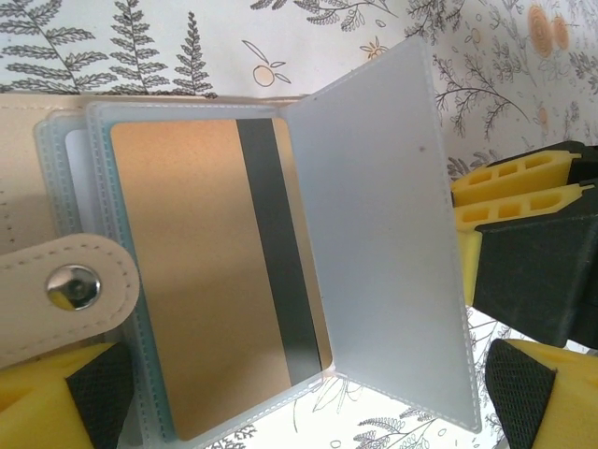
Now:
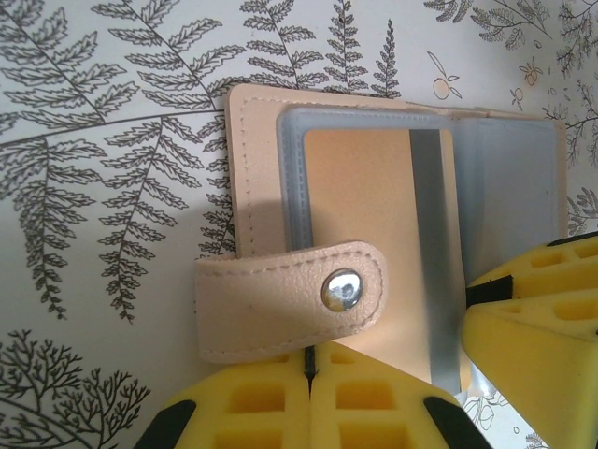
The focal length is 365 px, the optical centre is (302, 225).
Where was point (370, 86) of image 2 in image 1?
[172, 81]
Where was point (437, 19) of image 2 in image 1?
[252, 7]
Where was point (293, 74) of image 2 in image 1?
[70, 77]
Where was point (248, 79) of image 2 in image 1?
[9, 87]
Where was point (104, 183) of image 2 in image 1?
out of view
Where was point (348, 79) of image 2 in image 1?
[142, 77]
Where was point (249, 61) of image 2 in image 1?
[9, 67]
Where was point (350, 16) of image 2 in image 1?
[139, 12]
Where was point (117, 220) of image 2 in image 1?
out of view
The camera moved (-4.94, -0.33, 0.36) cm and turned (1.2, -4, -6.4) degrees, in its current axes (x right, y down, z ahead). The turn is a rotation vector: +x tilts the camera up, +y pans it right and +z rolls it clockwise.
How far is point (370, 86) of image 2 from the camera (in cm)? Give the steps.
Same point in image 1: (172, 81)
Lens distortion: small
Corrected for the turn = (172, 81) rotated by (-1.2, 4, 6.4) degrees = (217, 81)
Parallax in x = 217 - 370 = -153 px
Pixels from centre = 217 - 302 = -85 px
Depth = (focal length * move right - pixels from centre * move ahead) / parallax = (365 * (-4.94) - (-85) * 0.36) / (-153) = (-1803.1 - (-30.6)) / (-153) = -1772.5 / (-153) = 11.6 cm
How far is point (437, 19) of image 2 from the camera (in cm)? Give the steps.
Same point in image 1: (252, 7)
Lens distortion: small
Corrected for the turn = (252, 7) rotated by (-1.2, 4, 6.4) degrees = (302, 16)
Parallax in x = 302 - 437 = -135 px
Pixels from centre = 302 - 302 = 0 px
Depth = (focal length * move right - pixels from centre * move ahead) / parallax = (365 * (-4.94) - 0 * 0.36) / (-135) = (-1803.1 - 0) / (-135) = -1803.1 / (-135) = 13.4 cm
